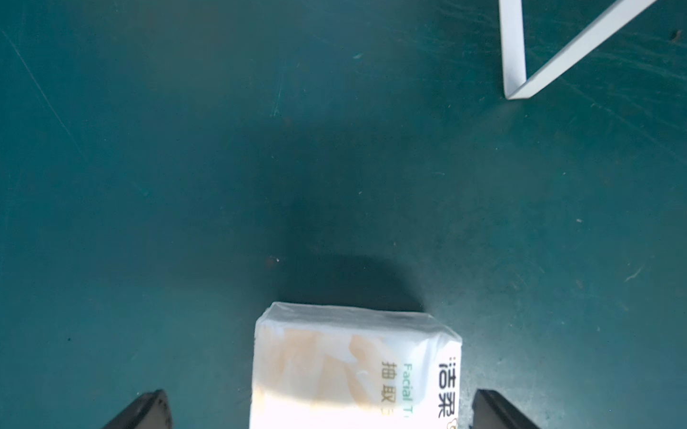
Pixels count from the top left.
The estimated depth of point column 431, row 43 from the camera is 18.3 cm.
The estimated depth of point column 443, row 192 from the camera is 18.2 cm.
The estimated depth of point column 557, row 317 from the camera is 18.3 cm.
The estimated depth of point column 61, row 340 from the camera is 17.5 cm.
The estimated depth of point column 115, row 72 from the camera is 17.8 cm.
The estimated depth of point column 669, row 235 from the camera is 18.6 cm.
The estimated distance from point column 669, row 235 to point column 61, row 340 is 34.4 cm.
From the viewpoint of this photo, point column 287, row 301 is 17.9 cm away.
